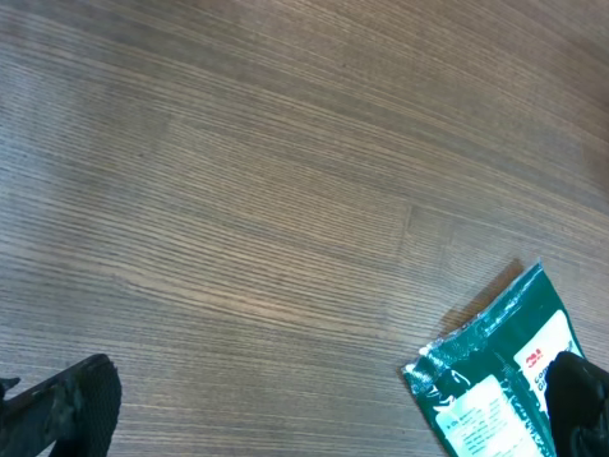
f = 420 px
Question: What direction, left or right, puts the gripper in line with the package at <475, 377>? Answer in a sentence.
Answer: To bring the tool in line with the package at <475, 377>, nudge it right.

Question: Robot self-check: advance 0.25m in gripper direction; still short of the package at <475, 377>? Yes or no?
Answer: no

